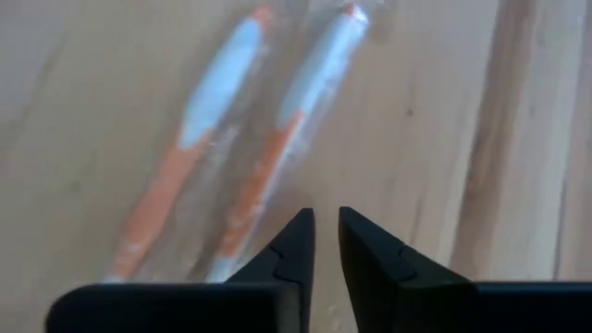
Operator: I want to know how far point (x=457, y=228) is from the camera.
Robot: In this image, the depth of point (x=457, y=228) is roughly 4.8 inches.
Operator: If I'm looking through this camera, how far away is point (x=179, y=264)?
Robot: The image puts point (x=179, y=264) at a depth of 4.2 inches.
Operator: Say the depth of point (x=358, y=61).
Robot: The camera sees point (x=358, y=61) at a depth of 5.1 inches.
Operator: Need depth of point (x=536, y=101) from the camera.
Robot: Point (x=536, y=101) lies at roughly 5.4 inches from the camera.
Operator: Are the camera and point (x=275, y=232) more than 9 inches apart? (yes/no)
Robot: No
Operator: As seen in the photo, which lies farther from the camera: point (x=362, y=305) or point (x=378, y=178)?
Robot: Comparing how far point (x=362, y=305) and point (x=378, y=178) are from the camera, the farther is point (x=378, y=178).
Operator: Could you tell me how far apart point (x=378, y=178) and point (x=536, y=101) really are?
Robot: The segment joining point (x=378, y=178) and point (x=536, y=101) has a length of 3.4 inches.
